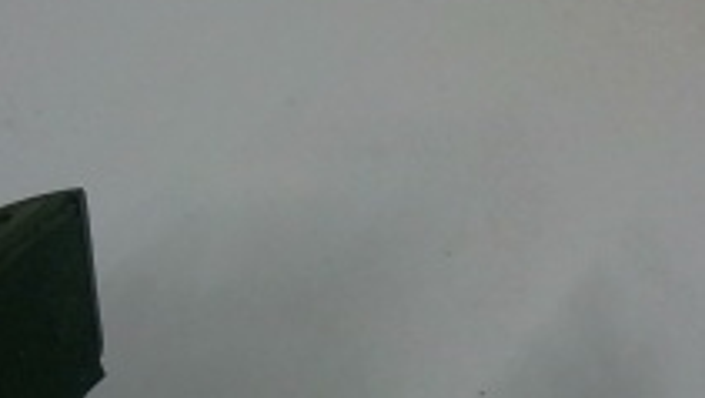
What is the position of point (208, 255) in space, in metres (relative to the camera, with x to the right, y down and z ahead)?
(-0.030, 0.012, 0.153)

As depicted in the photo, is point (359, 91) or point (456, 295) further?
point (359, 91)

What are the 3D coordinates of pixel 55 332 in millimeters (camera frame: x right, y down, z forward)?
(-34, 15, 85)

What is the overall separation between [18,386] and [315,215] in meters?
0.089

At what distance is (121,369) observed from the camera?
13.7 cm

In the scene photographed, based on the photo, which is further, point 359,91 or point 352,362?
point 359,91

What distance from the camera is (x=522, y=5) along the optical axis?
0.690 ft

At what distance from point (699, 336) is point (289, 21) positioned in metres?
0.128

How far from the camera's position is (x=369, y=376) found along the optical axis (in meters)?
0.140

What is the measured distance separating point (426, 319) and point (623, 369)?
4.1 cm

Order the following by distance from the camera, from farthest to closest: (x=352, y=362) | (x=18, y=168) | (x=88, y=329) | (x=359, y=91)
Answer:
(x=359, y=91) > (x=18, y=168) > (x=352, y=362) > (x=88, y=329)

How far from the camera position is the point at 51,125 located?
0.558 ft

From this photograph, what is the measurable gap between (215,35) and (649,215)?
119 mm

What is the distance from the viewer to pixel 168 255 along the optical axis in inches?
5.98

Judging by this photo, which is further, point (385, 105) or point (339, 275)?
point (385, 105)

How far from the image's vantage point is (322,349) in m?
0.142

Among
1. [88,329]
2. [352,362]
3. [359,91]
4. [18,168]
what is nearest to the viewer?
[88,329]

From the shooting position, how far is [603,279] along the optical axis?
0.514 feet

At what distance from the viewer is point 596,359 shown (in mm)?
145

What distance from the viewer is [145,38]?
0.189m

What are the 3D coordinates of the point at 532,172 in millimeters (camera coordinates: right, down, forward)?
(44, -6, 173)
